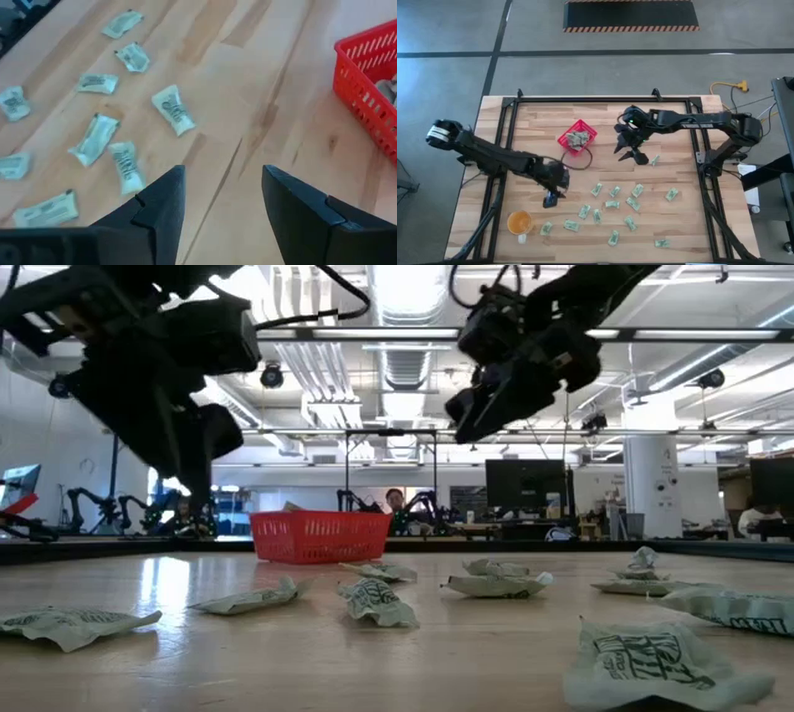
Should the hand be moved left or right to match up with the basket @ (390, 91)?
Right
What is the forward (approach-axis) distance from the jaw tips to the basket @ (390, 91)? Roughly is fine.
About 15 centimeters
